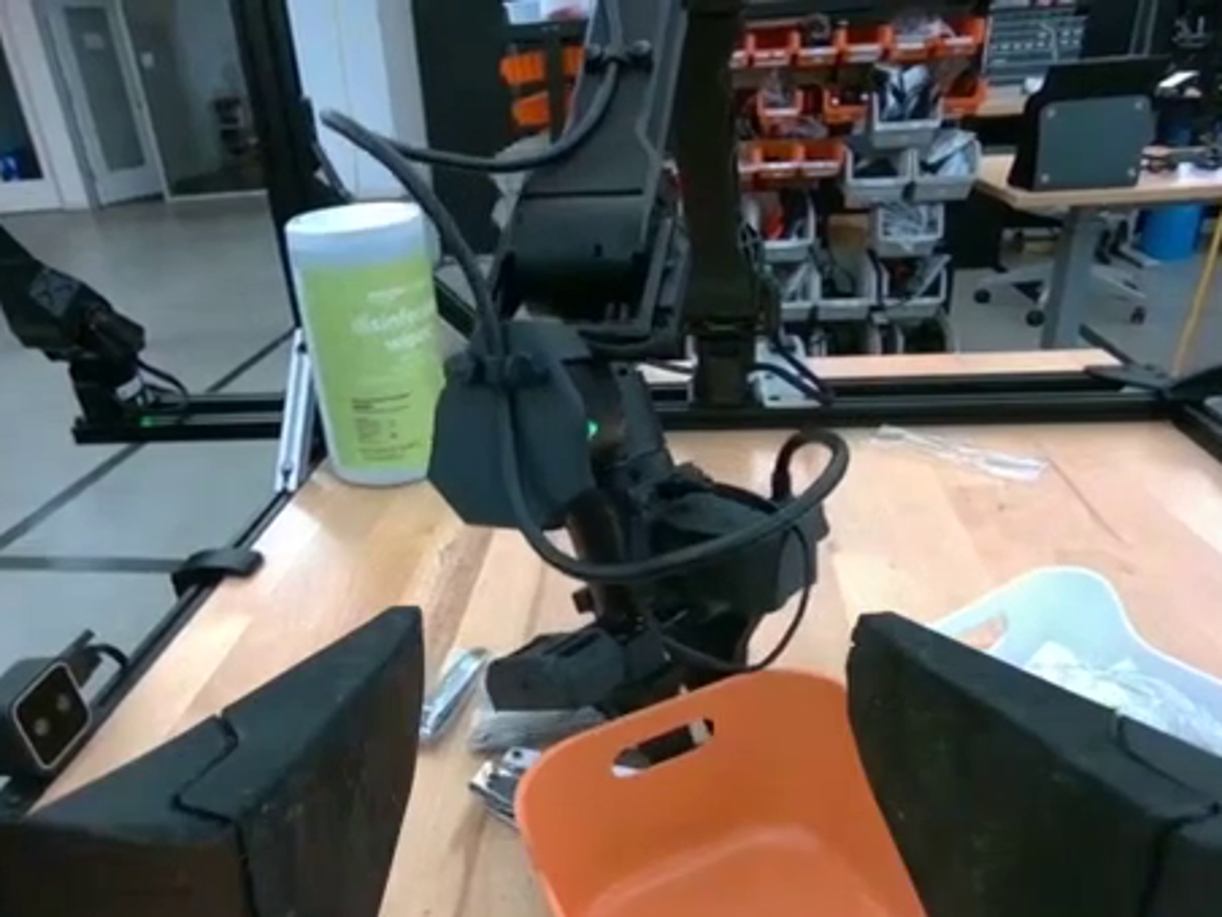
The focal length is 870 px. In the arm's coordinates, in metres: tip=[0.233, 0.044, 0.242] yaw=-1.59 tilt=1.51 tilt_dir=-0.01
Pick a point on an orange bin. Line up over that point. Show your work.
Orange bin: at (717, 861)
Spot straight below the gripper: below the picture
Error right in the picture ~ 0.036 m
Error up in the picture ~ 0.174 m
Picture right, in the arm's axes = (cos(yaw), sin(yaw)) = (cos(-1.59), sin(-1.59)) = (-0.019, -1.000)
Picture up, in the arm's axes = (-sin(yaw), cos(yaw)) = (1.000, -0.019)
Move = error right * picture right + error up * picture up = 0.036 * (-0.019, -1.000) + 0.174 * (1.000, -0.019) = (0.173, -0.039) m
New position = tip + move = (0.233, 0.044) + (0.173, -0.039) = (0.406, 0.005) m
Distance to move = sqrt(0.173**2 + (-0.039)**2) = 0.177 m
Lined up to begin with (within 0.02 m)? 0.177 >= 0.02, so no
